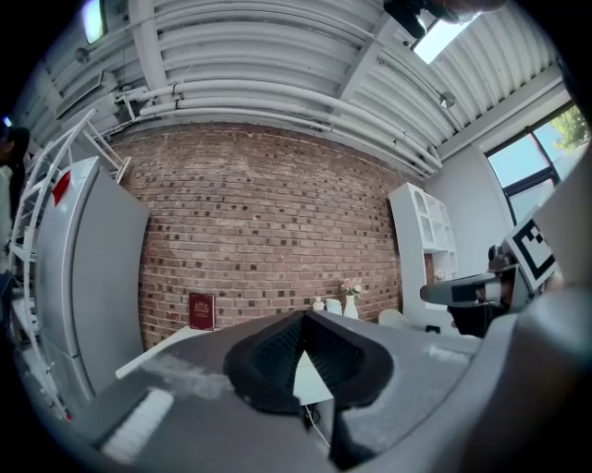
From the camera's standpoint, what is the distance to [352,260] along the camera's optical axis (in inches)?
42.24

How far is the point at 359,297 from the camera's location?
3.334ft

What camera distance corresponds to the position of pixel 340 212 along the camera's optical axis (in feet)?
3.753

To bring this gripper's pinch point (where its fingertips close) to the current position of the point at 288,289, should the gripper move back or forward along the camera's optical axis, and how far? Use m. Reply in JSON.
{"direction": "forward", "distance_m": 0.783}

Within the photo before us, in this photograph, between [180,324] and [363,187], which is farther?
[363,187]

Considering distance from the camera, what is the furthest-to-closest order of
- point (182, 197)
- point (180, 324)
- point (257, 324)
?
point (182, 197) → point (180, 324) → point (257, 324)

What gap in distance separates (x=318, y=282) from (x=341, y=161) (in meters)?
1.213

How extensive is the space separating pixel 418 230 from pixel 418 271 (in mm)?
345

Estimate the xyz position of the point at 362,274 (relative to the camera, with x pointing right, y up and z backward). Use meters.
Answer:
(0.512, -0.290, -1.068)

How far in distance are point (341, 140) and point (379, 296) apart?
5.468 feet

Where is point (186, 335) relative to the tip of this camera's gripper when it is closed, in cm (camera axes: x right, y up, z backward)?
(-61.6, -46.6, -42.5)

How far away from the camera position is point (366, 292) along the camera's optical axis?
1.045 meters

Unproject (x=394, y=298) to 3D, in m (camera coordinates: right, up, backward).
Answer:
(0.896, -0.562, -1.110)

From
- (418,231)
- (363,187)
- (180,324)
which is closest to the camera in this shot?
(180,324)

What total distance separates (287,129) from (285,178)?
2.179ft

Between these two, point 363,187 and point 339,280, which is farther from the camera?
point 363,187

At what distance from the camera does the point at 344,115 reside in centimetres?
106.1

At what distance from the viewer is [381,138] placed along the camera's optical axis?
1.211 meters

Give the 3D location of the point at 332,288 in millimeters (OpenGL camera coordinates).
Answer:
(241, -362, -976)

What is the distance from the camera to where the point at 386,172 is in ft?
4.921

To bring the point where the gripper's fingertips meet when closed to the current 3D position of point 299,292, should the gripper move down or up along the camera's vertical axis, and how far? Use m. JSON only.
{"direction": "down", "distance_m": 0.306}

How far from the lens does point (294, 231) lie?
99.5 cm

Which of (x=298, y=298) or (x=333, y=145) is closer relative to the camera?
(x=298, y=298)

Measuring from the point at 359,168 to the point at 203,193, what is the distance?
4.935ft

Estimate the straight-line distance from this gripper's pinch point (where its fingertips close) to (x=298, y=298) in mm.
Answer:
860

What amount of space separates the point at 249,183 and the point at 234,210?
0.804ft

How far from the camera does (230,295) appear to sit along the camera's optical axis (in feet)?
2.587
